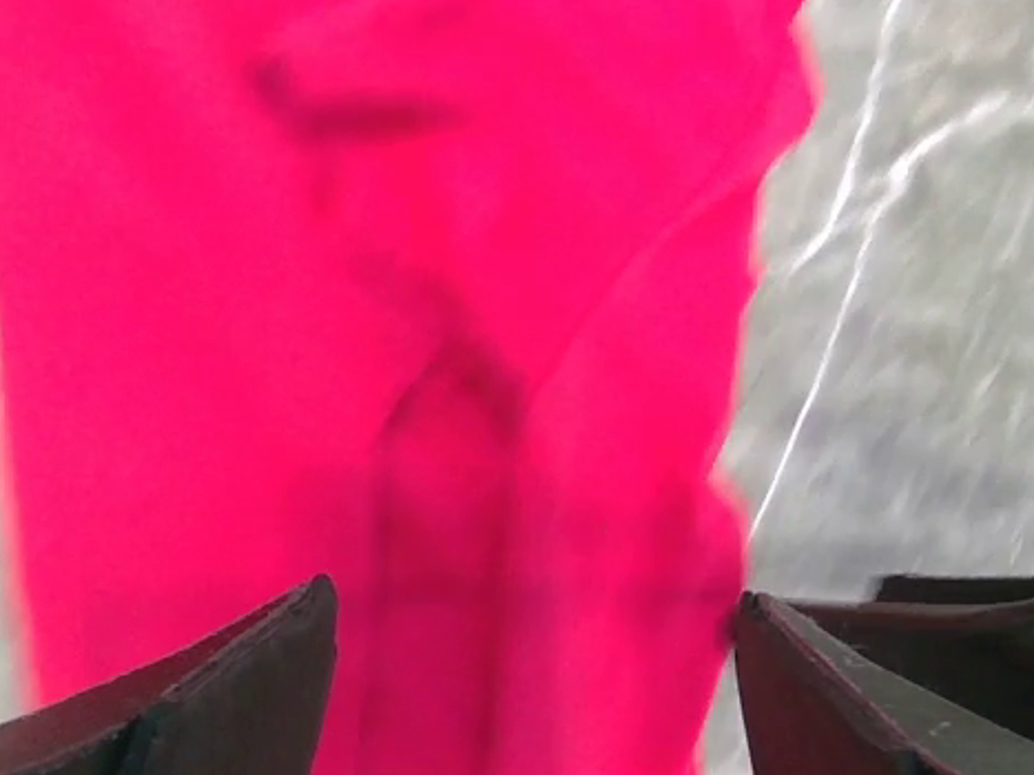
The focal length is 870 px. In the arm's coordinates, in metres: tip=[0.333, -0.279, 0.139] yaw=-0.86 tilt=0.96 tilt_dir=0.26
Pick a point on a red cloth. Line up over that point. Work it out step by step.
Red cloth: at (373, 277)
Going straight down, the gripper lands at: (340, 547)
Gap right in the image ≈ 0.007 m
Gap up in the image ≈ 0.076 m
Image right, in the arm's axes = (cos(yaw), sin(yaw)) = (cos(-0.86), sin(-0.86)) = (0.652, -0.758)
Image up, in the arm's axes = (-sin(yaw), cos(yaw)) = (0.758, 0.652)
Move = gap right * image right + gap up * image up = 0.007 * (0.652, -0.758) + 0.076 * (0.758, 0.652) = (0.062, 0.044) m
New position = tip + move = (0.333, -0.279) + (0.062, 0.044) = (0.395, -0.235) m
Distance to move = sqrt(0.062^2 + 0.044^2) = 0.076 m
Already lined up (within 0.02 m)? 0.076 >= 0.02, so no
